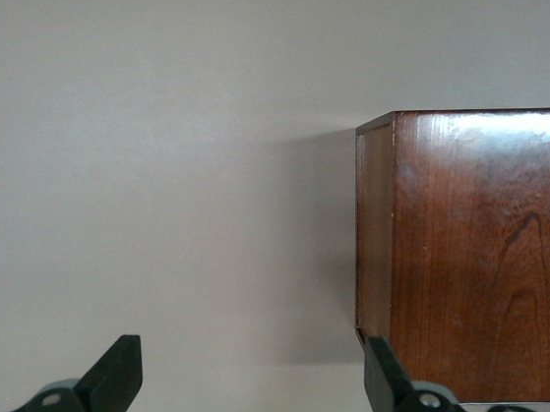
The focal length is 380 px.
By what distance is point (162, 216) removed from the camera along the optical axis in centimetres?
64.3

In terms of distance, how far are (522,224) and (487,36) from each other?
1.132ft

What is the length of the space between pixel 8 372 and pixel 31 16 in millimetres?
614

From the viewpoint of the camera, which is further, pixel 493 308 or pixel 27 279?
pixel 27 279

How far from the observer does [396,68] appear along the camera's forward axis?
1.997 feet

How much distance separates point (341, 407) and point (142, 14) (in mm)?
747

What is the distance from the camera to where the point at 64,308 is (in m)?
0.664

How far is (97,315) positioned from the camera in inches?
26.15

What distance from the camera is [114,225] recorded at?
2.121ft

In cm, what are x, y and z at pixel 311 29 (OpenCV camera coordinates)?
(5.8, -27.9, 60.5)

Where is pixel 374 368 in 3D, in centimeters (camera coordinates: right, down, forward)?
(3.6, 5.8, 13.5)

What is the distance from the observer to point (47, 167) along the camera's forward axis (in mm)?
638

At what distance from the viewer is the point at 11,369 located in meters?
0.677

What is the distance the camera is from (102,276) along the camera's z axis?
657 millimetres

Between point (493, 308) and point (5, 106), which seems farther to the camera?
point (5, 106)

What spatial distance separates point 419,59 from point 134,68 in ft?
1.502

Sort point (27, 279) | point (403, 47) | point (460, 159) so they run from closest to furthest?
point (460, 159), point (403, 47), point (27, 279)

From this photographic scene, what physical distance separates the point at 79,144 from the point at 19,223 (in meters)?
0.175

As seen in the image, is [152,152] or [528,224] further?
[152,152]

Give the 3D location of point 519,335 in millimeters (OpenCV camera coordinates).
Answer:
(284, 151, 434)

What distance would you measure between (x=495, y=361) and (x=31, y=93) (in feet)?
2.542

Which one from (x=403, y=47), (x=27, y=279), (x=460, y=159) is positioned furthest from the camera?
(x=27, y=279)

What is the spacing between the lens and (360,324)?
2.030 ft
